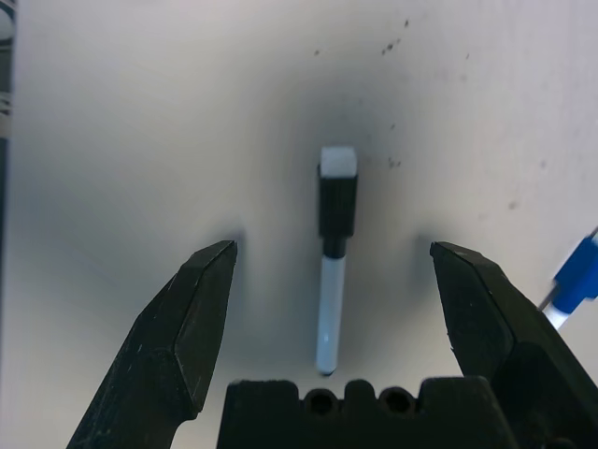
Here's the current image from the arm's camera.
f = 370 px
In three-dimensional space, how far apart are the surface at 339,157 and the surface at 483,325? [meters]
~0.064 m
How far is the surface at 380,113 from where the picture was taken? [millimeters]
~114 mm
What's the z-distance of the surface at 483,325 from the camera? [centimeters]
~8.9 cm
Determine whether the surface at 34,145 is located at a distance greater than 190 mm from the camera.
No
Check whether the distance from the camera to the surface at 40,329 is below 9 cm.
No
